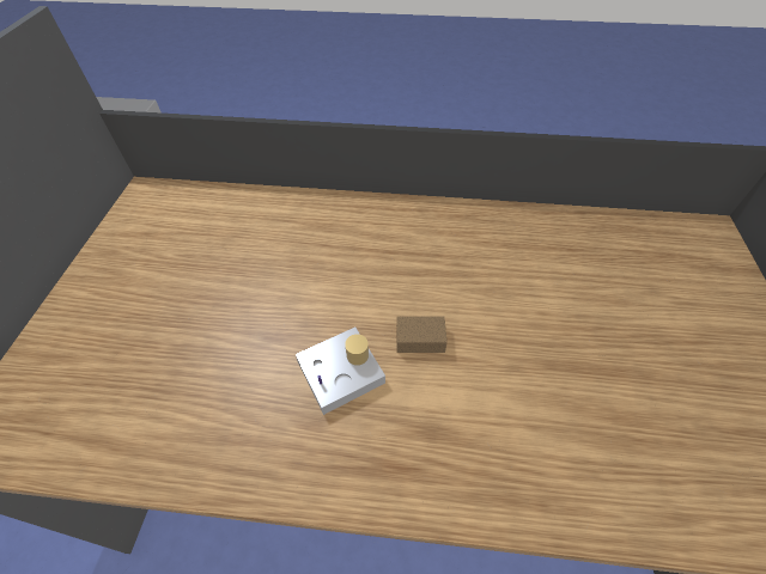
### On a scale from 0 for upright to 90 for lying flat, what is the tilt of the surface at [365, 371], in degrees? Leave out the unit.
89

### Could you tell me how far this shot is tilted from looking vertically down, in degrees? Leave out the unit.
38

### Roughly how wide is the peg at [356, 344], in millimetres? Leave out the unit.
48

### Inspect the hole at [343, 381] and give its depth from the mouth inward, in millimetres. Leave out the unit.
6

